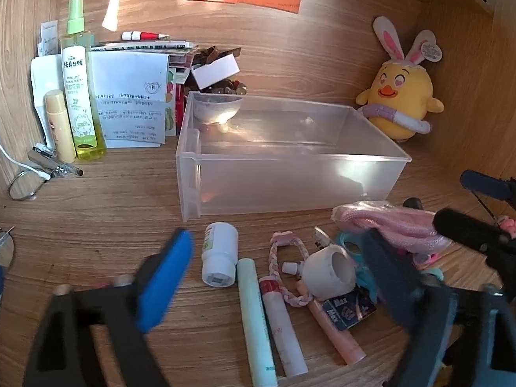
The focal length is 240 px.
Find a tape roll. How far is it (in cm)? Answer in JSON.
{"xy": [330, 273], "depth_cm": 15.0}
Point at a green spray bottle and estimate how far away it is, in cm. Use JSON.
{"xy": [81, 93], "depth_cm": 20.6}
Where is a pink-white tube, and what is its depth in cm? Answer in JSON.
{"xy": [283, 328], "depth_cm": 13.9}
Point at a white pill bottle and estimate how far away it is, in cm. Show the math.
Position in the image: (219, 258)
Edge pixels: (201, 254), (238, 255)
Size in pixels = sqrt((238 - 201)^2 + (255 - 254)^2) = 37 px
Real size ≈ 2.8 cm
Distance = focal length * real size / size in pixels = 240 * 2.8 / 37 = 18.2 cm
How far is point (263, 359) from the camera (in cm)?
12.0
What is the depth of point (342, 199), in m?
0.272
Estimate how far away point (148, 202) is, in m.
0.230
